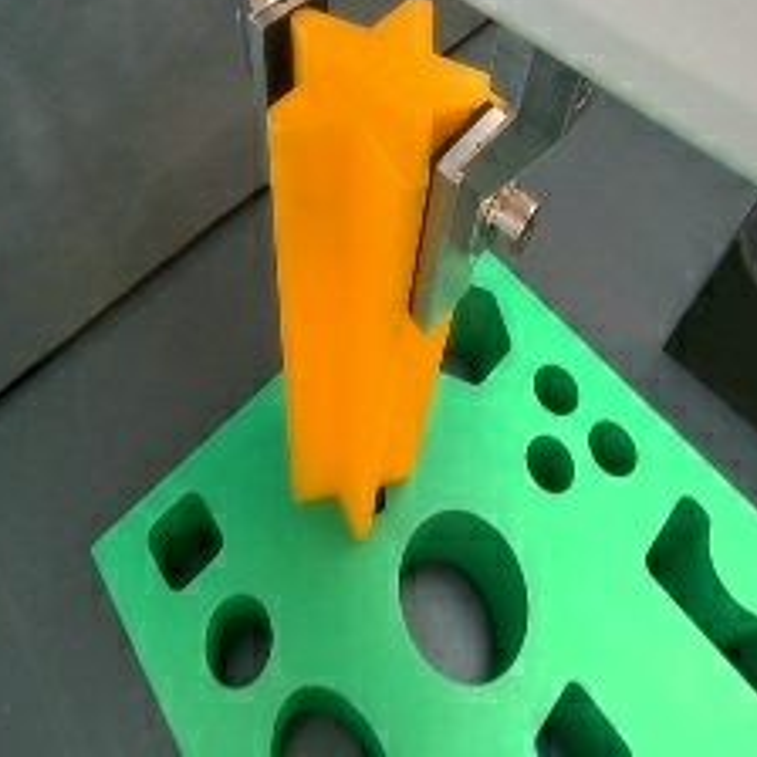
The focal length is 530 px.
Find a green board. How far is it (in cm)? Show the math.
Position in the image: (620, 582)
Endpoints: (136, 506), (751, 506)
Size in pixels = 751 - 136 = 615 px
True size ≈ 27.3 cm
Distance = focal length * true size / size in pixels = 530 * 27.3 / 615 = 23.5 cm
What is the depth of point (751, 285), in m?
0.279
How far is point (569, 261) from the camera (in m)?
0.367
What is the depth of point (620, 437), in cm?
25.3
